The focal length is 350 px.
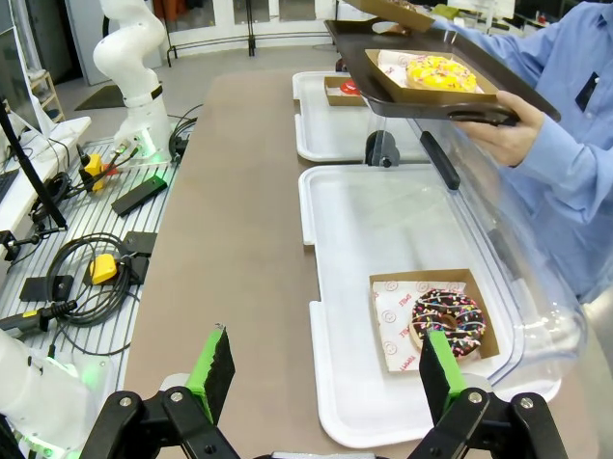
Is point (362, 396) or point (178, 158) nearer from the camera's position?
point (362, 396)

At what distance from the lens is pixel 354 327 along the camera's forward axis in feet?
1.369

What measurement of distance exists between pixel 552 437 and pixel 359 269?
0.417 metres

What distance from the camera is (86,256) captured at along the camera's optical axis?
0.696 metres

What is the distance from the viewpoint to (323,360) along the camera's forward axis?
37.0 centimetres

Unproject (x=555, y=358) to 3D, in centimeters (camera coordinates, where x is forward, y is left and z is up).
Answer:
(35.9, -33.2, -16.9)

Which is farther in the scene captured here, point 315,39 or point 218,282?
point 315,39

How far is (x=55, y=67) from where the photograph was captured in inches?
134.91

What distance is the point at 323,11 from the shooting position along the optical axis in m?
3.776

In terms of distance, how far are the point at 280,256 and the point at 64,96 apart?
4.506m

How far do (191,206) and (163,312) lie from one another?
21.4 centimetres

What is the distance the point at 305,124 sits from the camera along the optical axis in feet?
2.461

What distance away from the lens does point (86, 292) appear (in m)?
0.624

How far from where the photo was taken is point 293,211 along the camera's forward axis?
574 mm

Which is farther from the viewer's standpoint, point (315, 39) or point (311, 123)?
point (315, 39)

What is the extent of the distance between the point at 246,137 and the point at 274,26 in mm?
3876

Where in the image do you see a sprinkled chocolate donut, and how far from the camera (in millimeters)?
[448, 321], 381 millimeters

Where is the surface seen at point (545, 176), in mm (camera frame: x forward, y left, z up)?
(327, -269, 61)
